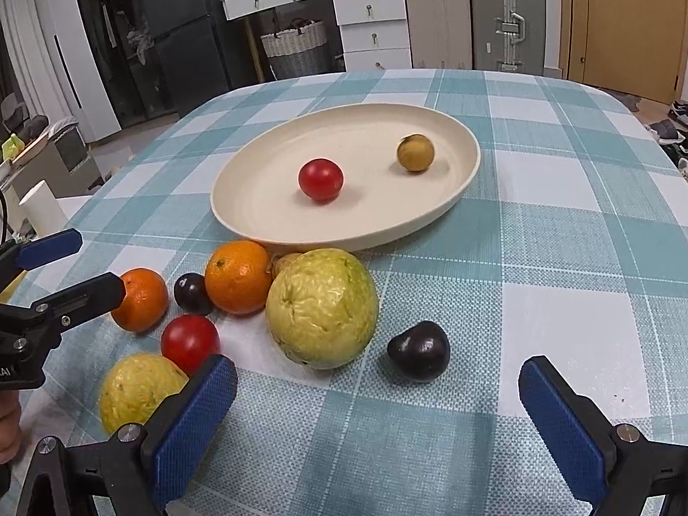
Q: Scanning this image right to left, as in Arabic, would you reach the dark plum after or before the centre?
[a] before
[b] after
A: [b] after
Q: If the arm must approach the dark plum from the side without crossing over the red tomato near column 320, row 179 in the image, should it come from the left or right?
[a] left
[b] right
A: [a] left
Q: After turning the picture upside down, would the red tomato near column 320, row 179 end up nearer the bottom edge than the dark plum?
[a] no
[b] yes
A: [b] yes
